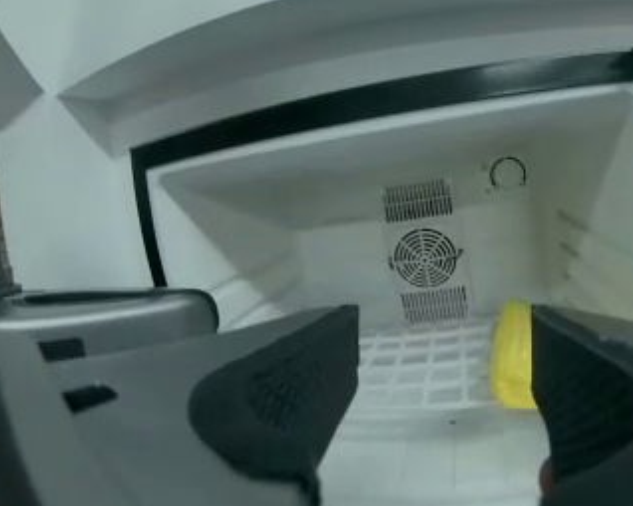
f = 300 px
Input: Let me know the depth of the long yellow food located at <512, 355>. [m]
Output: Around 0.200 m.
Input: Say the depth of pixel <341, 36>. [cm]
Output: Around 48.0 cm.
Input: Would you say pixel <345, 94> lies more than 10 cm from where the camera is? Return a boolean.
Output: True
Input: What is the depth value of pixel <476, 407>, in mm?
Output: Around 228 mm.
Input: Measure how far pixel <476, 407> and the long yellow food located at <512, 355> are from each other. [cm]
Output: Around 6.0 cm.
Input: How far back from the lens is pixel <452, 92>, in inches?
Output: Around 5.5 in.
